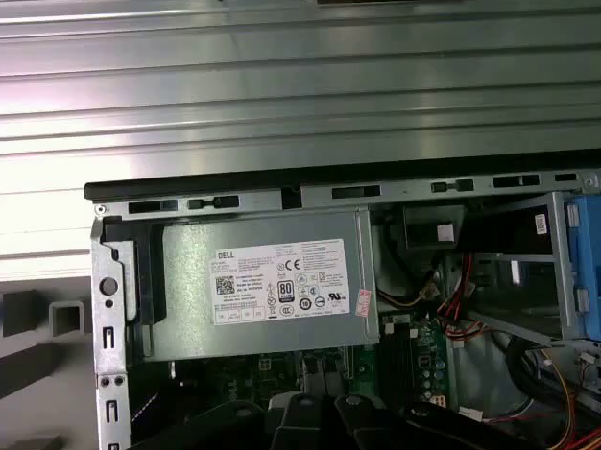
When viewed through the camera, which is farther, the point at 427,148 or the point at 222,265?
the point at 427,148

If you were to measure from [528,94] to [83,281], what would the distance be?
0.480m

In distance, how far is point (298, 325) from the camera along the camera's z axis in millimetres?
213

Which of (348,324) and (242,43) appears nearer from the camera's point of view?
(348,324)

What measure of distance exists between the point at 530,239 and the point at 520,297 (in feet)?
0.404

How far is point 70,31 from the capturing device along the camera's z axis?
383 mm

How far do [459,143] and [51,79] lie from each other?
415 millimetres

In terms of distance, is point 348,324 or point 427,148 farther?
point 427,148

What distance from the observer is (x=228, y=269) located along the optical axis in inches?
8.43

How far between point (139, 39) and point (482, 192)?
14.07 inches

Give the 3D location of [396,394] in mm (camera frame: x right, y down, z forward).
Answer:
(88, 156, 345)

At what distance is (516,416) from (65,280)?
446 mm

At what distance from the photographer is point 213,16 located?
0.387 meters

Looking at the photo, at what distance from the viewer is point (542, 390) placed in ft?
1.038

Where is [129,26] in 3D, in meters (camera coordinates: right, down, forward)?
(-0.174, -0.202, 0.385)

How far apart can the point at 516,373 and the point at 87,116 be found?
0.465 meters

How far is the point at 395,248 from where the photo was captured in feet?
1.204

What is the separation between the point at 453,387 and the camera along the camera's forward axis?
35.5cm

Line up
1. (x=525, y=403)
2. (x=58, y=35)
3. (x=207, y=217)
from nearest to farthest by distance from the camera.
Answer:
(x=207, y=217) → (x=525, y=403) → (x=58, y=35)

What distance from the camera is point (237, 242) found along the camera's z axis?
0.706 ft

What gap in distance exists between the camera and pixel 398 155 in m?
0.379

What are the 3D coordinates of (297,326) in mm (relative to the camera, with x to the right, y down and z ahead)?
(-2, 57, 213)

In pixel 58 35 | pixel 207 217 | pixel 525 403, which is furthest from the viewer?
pixel 58 35
